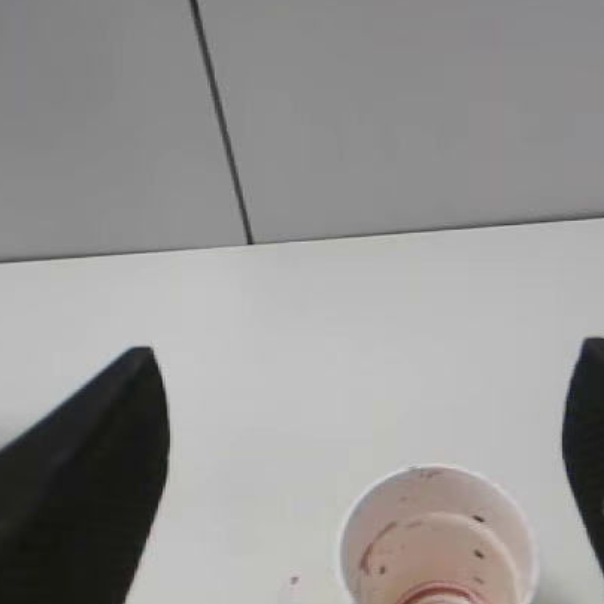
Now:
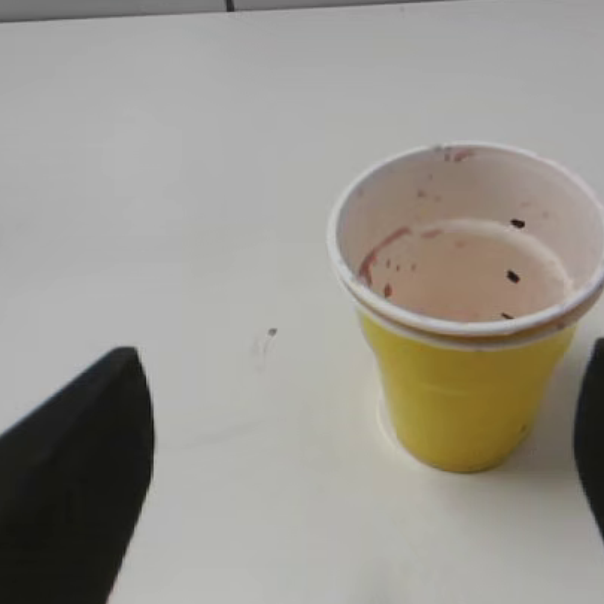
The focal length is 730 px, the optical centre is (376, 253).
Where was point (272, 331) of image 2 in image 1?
[293, 580]
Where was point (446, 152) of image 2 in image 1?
[420, 472]
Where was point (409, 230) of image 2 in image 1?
[396, 524]
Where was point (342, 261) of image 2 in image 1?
[346, 585]
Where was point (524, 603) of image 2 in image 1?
out of view
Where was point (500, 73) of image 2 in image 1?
[476, 309]
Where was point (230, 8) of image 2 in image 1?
[249, 241]
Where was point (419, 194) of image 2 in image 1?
[403, 499]
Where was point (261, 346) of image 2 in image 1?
[284, 594]
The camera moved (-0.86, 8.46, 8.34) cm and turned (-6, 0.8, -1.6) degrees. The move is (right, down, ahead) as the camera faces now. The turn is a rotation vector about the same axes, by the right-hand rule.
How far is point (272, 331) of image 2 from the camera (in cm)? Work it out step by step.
Match in image 1: (293, 580)
Lens distortion: small
Corrected for the turn = (293, 580) rotated by (6, -0.8, 1.6) degrees = (278, 490)
Parallax in y = 490 - 331 = 159 px
Pixels from centre = 490 - 253 = 237 px
Depth = (focal length · move down - pixels from centre · move ahead) / parallax = (730 · 8.46 - 237 · 8.34) / 159 = (6175.8 - 1976.58) / 159 = 4199.22 / 159 = 26.4 cm
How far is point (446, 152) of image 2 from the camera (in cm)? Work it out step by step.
Match in image 1: (420, 472)
Lens distortion: small
Corrected for the turn = (420, 472) rotated by (6, -0.8, 1.6) degrees = (404, 392)
Parallax in y = 392 - 152 = 240 px
Pixels from centre = 392 - 253 = 139 px
Depth = (focal length · move down - pixels from centre · move ahead) / parallax = (730 · 8.46 - 139 · 8.34) / 240 = (6175.8 - 1159.26) / 240 = 5016.54 / 240 = 20.9 cm
